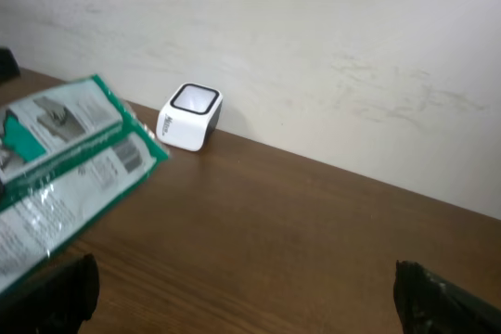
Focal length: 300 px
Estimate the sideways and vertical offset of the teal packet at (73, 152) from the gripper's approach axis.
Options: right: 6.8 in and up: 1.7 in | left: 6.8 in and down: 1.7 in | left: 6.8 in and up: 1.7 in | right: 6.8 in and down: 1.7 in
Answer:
left: 6.8 in and down: 1.7 in
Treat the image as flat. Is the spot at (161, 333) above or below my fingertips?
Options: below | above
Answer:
below
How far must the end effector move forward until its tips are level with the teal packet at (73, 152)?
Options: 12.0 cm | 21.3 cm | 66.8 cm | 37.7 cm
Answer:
21.3 cm
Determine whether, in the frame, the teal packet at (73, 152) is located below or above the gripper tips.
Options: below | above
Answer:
above
